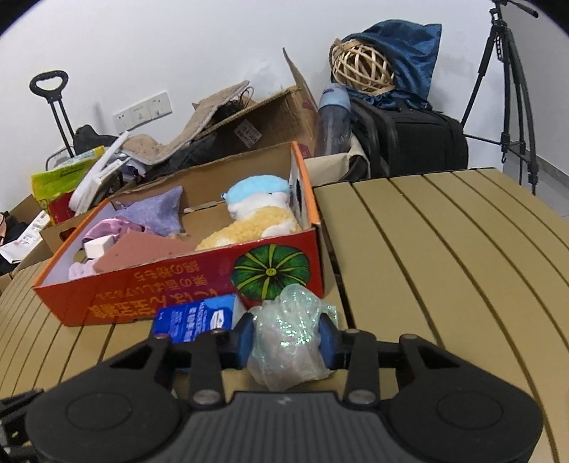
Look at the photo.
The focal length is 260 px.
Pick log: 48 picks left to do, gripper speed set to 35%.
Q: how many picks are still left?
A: There are 48 picks left to do.
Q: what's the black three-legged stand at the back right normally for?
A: It holds a camera or similar gear steady.
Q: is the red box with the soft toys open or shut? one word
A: Open
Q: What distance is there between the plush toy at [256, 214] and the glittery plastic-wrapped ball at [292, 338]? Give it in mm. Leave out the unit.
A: 125
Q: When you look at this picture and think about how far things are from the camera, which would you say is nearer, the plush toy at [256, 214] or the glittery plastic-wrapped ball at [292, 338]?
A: glittery plastic-wrapped ball
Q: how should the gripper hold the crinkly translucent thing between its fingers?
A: Gently, without tearing the plastic.
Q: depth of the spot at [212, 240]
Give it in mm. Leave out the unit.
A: 215
